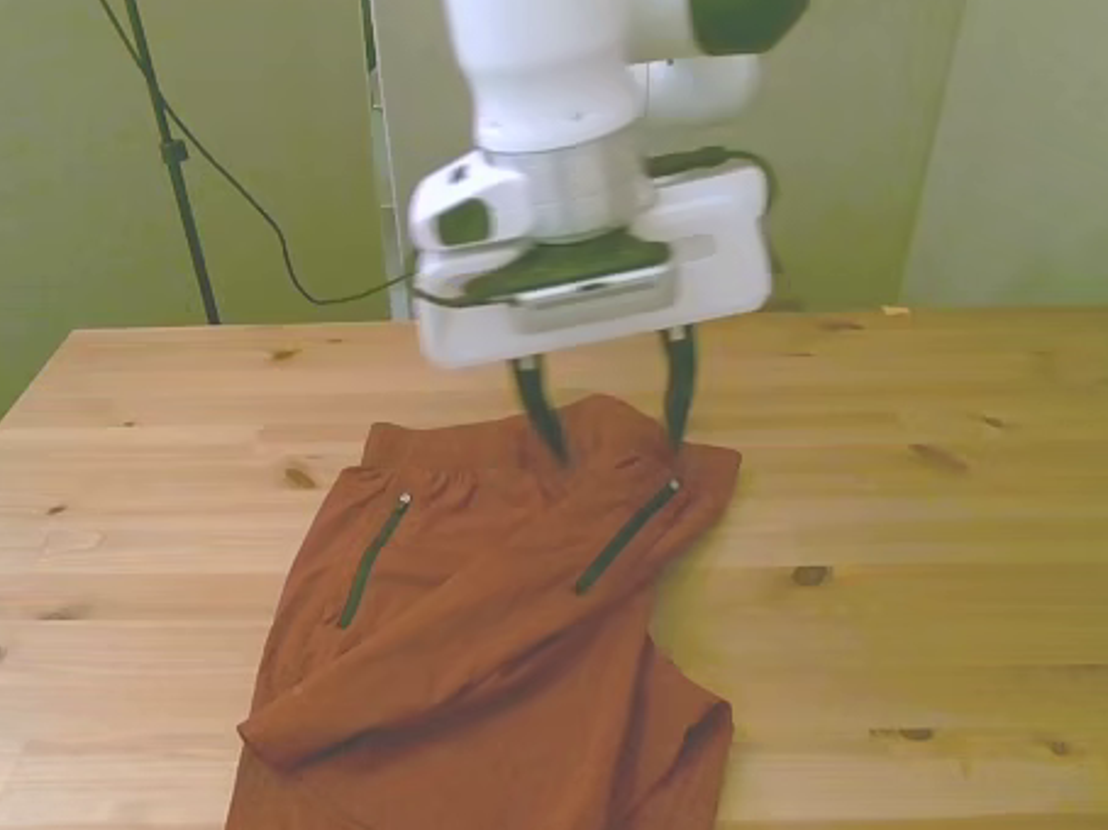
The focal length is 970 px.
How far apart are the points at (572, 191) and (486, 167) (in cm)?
4.6
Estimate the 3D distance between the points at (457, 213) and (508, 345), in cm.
9.0
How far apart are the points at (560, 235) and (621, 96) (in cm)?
7.6
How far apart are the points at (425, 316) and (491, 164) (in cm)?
9.8
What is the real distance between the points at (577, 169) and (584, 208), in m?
0.021
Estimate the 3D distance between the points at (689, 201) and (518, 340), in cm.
12.2
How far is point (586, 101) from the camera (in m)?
0.469
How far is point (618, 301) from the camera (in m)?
0.541
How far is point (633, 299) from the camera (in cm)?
54.0
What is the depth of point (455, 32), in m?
0.463
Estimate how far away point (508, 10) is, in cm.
44.1
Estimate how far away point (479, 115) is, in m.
0.484
